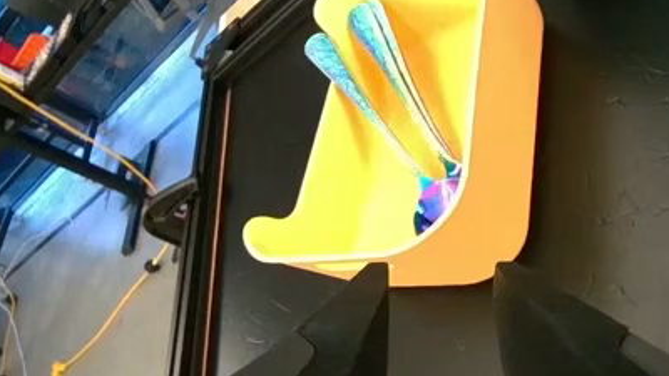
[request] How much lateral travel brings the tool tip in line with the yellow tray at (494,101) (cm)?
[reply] right by 3.4 centimetres
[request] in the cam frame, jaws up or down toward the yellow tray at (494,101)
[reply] up
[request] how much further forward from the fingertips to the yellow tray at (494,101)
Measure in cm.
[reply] about 13.5 centimetres
